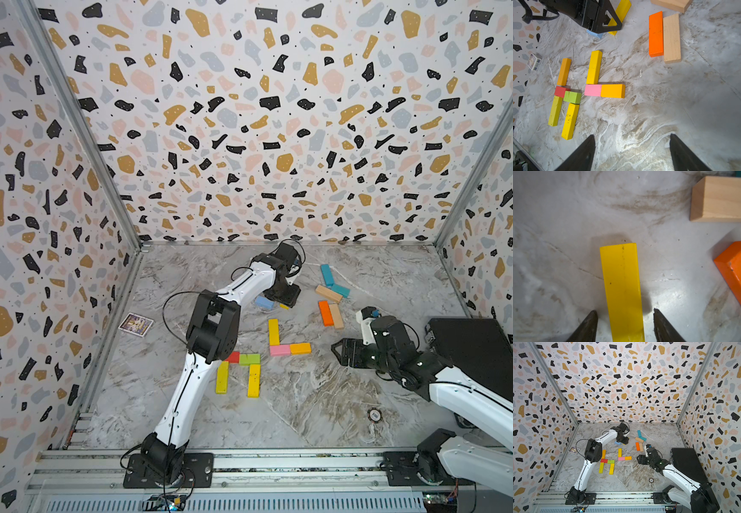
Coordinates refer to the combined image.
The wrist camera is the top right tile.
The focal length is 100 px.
Query: What's the depth of pixel x=570, y=134 in this frame?
Options: 278 mm | 608 mm
Result: 278 mm
Query: From where the camera is, is the desk at pixel x=646, y=118 the more distant one compared to pixel x=612, y=107?
Options: Yes | No
Result: No
Query: Taking depth into account, what's the distance between pixel x=579, y=121 and pixel x=685, y=31?
Options: 156 mm | 331 mm
Result: 331 mm
Query: Distance of pixel x=685, y=31 from the lens?
Options: 646 mm | 180 mm | 1223 mm | 341 mm
Result: 180 mm
Query: How distant is the desk at pixel x=646, y=118 from pixel x=570, y=134?
Options: 463 mm | 956 mm | 224 mm | 1976 mm
Result: 224 mm
Query: How far away from the viewer does pixel x=579, y=121 sit?
Options: 67 mm | 33 mm | 138 mm | 281 mm
Result: 281 mm
